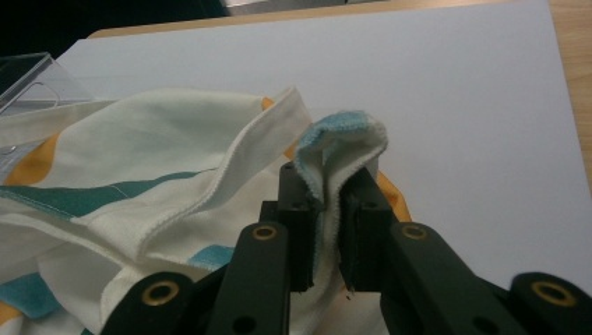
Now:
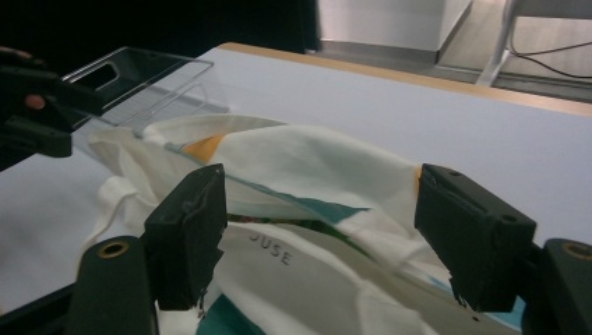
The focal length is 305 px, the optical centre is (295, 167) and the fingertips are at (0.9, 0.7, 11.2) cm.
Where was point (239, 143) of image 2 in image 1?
[78, 134]
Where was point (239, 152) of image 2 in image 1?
[82, 145]
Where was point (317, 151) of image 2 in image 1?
[165, 117]
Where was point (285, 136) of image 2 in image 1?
[125, 111]
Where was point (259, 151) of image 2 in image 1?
[103, 137]
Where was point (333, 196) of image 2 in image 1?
[199, 162]
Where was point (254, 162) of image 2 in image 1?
[103, 151]
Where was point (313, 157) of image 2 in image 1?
[163, 125]
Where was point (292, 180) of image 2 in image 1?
[151, 159]
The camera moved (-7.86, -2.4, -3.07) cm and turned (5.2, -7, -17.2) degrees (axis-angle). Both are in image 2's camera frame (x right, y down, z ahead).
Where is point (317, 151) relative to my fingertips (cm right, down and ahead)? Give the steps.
Match in image 1: (165, 117)
Lens distortion: small
Corrected for the turn = (165, 117) rotated by (-5.2, 7, 17.2) degrees = (223, 117)
Parallax in x = 223 - 317 = -94 px
Pixels from centre = 223 - 295 = -72 px
Depth = (focal length * move right - pixels from centre * move ahead) / parallax = (305 * (-7.86) - (-72) * (-3.07)) / (-94) = (-2397.3 - 221.04) / (-94) = -2618.34 / (-94) = 27.9 cm
Right of the camera = (x - centre x) * depth / focal length = (317 - 295) * 27.9 / 305 = 2.0 cm
Down from the camera = (y - centre y) * depth / focal length = (151 - 167) * 27.9 / 305 = -1.5 cm
Offset = (right, down, depth) - fingertips = (2.0, -1.5, 27.9) - (0.9, 0.7, 11.2) = (1.1, -2.2, 16.7) cm
If I closed now, would that point be between the fingertips? no
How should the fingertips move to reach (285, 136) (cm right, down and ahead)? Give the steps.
Match in image 1: (125, 111)
Lens distortion: small
Corrected for the turn = (125, 111) rotated by (-5.2, 7, 17.2) degrees = (191, 102)
Parallax in x = 191 - 285 = -94 px
Pixels from centre = 191 - 295 = -104 px
Depth = (focal length * move right - pixels from centre * move ahead) / parallax = (305 * (-7.86) - (-104) * (-3.07)) / (-94) = (-2397.3 - 319.28) / (-94) = -2716.58 / (-94) = 28.9 cm
Right of the camera = (x - centre x) * depth / focal length = (285 - 295) * 28.9 / 305 = -0.9 cm
Down from the camera = (y - centre y) * depth / focal length = (136 - 167) * 28.9 / 305 = -2.9 cm
Offset = (right, down, depth) - fingertips = (-0.9, -2.9, 28.9) - (0.9, 0.7, 11.2) = (-1.8, -3.6, 17.7) cm
If I closed now, would that point be between the fingertips? no
